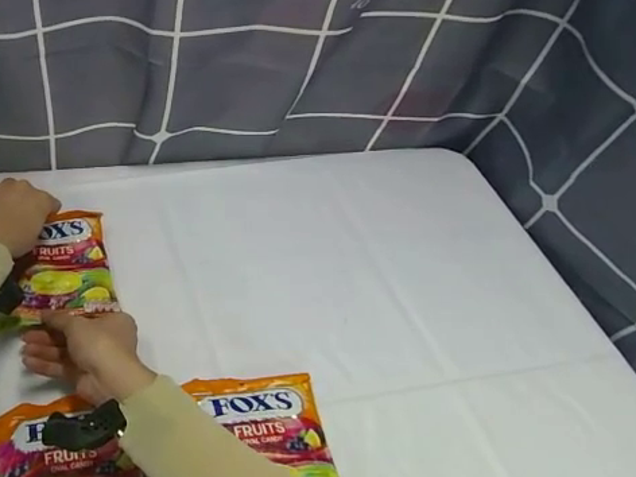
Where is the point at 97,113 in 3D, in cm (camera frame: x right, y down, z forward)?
(-25.4, -16.3, 69.5)

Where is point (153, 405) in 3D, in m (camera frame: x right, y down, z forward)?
(-0.120, 0.139, 0.468)

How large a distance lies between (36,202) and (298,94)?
0.337 meters

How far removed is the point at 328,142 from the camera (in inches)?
33.98

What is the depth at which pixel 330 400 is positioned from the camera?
0.642 metres

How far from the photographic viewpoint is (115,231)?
731 millimetres

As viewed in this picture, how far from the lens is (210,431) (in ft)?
1.499

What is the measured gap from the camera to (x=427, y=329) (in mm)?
729

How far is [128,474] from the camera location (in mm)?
525

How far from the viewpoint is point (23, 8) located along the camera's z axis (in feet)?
1.731

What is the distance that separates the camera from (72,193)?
755 millimetres

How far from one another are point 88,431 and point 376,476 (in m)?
0.272

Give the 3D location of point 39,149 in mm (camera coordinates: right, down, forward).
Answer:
(-330, -116, 697)

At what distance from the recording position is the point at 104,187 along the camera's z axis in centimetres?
76.8
